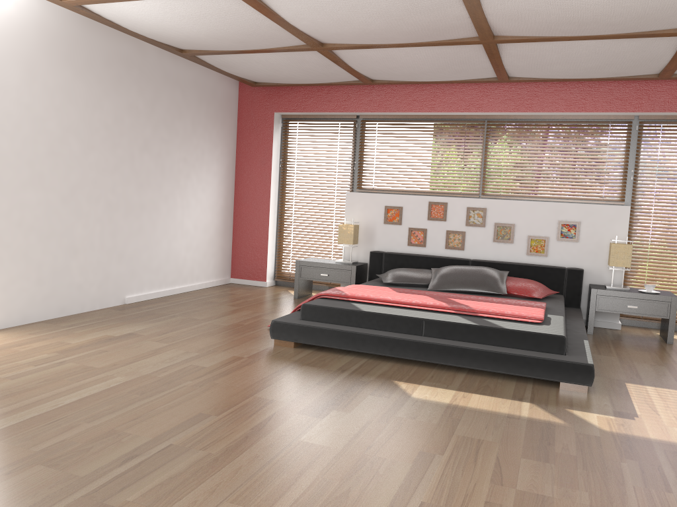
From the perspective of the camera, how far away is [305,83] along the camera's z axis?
6473 millimetres

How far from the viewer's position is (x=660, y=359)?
456 centimetres

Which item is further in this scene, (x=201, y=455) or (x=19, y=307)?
(x=19, y=307)

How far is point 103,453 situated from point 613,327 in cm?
492

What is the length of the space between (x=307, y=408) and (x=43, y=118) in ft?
10.4

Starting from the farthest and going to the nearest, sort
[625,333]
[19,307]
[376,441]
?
[625,333] > [19,307] > [376,441]

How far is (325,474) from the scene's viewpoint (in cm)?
230

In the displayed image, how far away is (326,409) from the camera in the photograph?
3.03m

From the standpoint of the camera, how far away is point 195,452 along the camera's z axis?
7.99ft

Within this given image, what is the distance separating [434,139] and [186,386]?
4.28m

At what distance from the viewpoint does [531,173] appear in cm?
622

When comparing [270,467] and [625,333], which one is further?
[625,333]

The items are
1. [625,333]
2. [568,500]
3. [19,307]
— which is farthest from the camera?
[625,333]

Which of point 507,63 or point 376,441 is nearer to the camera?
point 376,441

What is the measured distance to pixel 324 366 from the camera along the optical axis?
12.5 ft

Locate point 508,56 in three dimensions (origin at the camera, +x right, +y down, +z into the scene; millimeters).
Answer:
(1415, -1640, 4872)

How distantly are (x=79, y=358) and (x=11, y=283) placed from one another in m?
1.14

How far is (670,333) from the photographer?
5157mm

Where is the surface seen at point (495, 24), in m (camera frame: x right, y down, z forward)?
(1.09, -1.60, 4.09)

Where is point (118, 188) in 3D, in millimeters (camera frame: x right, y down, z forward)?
(-2002, -593, 5340)

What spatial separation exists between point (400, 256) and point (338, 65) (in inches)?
81.0

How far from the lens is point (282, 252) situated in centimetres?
725

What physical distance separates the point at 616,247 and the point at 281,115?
158 inches
